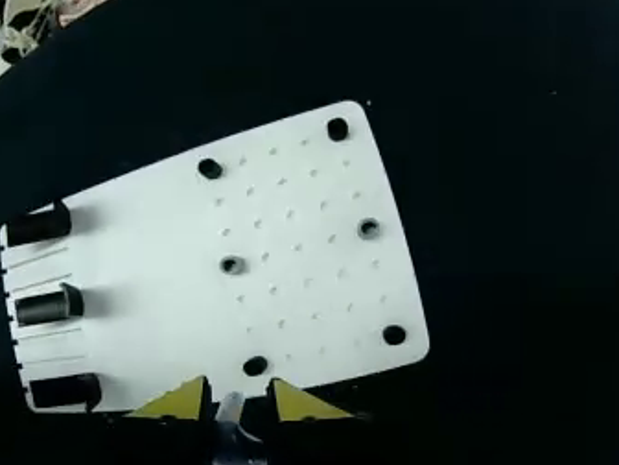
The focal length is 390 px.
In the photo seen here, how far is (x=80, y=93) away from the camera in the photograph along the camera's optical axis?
0.869 feet

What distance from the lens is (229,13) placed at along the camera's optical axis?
10.13 inches

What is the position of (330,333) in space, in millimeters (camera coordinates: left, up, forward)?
(-13, -56, 215)

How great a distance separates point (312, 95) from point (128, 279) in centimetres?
17.0

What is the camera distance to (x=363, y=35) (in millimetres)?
243

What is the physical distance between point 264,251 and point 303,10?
176 millimetres

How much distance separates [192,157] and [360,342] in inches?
5.99

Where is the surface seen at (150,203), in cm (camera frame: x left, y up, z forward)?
(10.2, 1.9, 23.5)

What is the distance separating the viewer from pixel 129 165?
0.249m

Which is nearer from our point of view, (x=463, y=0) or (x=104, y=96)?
(x=463, y=0)

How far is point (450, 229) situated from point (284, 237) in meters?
0.099

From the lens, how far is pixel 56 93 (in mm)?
269

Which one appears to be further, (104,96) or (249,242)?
(104,96)

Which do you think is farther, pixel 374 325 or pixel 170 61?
pixel 170 61

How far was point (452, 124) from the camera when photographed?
0.752ft

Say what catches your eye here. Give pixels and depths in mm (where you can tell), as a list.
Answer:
- small white earbud (233, 429)
- board (269, 235): 225 mm

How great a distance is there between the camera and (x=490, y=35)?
0.768 feet

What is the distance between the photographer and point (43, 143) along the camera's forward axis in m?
0.263
